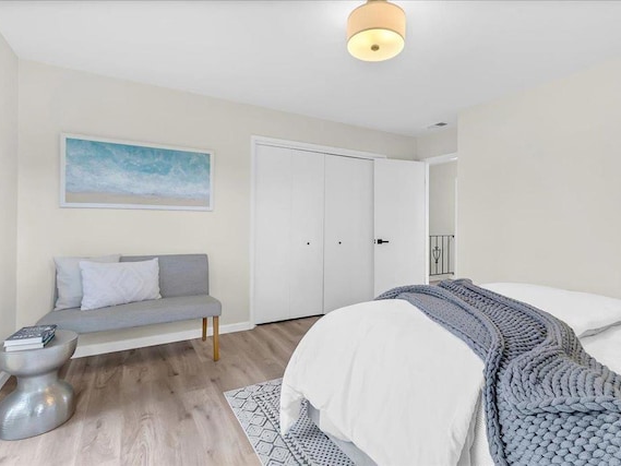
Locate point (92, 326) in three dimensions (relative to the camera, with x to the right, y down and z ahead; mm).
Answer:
(-1473, 636, 2298)

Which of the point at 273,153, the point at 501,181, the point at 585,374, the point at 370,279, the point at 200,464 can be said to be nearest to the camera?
the point at 585,374

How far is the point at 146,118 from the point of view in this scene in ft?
9.92

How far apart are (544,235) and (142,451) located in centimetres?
314

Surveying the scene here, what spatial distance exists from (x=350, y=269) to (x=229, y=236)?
1.62 m

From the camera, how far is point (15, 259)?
2550 millimetres

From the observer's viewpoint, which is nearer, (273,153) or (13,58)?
(13,58)

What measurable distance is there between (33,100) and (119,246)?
1.26 meters

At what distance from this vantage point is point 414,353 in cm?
115

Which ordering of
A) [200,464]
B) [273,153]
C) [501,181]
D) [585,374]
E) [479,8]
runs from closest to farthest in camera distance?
1. [585,374]
2. [200,464]
3. [479,8]
4. [501,181]
5. [273,153]

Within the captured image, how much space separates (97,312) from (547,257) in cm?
348

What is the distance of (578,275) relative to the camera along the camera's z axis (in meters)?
2.43

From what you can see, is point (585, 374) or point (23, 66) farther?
point (23, 66)

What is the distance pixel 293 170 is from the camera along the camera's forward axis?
377cm

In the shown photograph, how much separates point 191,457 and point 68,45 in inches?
109

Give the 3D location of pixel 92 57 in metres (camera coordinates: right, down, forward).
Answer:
(-1.64, -1.32, 2.55)

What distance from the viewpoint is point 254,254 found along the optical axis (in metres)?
3.54

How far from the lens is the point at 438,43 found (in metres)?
2.18

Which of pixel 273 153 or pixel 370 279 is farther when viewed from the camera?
pixel 370 279

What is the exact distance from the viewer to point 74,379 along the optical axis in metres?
2.40

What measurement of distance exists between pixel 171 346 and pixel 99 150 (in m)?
1.80

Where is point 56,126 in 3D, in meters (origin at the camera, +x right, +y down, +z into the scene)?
(-2.01, -0.85, 2.71)

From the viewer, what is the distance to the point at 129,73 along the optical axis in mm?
2816
